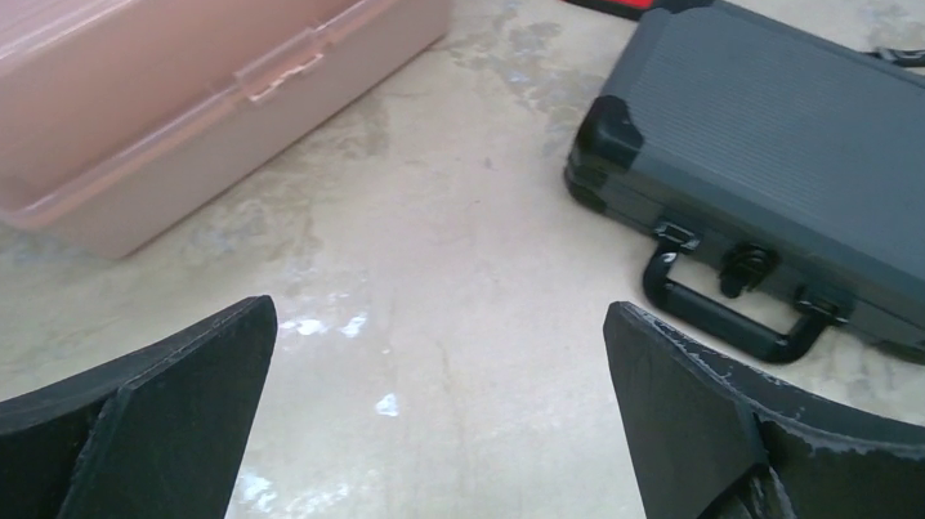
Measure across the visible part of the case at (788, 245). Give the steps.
Physical size ≈ 26.8 cm
Endpoints: (748, 352), (862, 54)
Apparent size = √((862 - 748)² + (352 - 54)²) = 319 px
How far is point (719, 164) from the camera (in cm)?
41.5
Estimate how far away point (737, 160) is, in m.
0.417
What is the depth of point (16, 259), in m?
0.478
